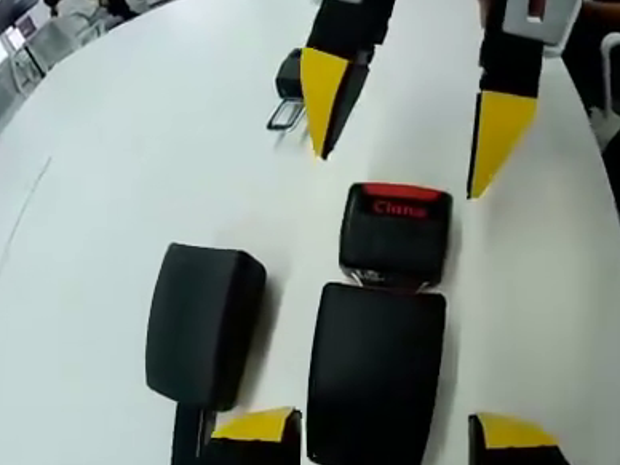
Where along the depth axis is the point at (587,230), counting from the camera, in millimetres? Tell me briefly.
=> Depth: 145 millimeters.
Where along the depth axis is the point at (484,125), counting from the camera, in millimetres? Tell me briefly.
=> Depth: 106 millimeters.
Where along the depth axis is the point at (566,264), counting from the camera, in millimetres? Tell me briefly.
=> Depth: 140 millimeters.
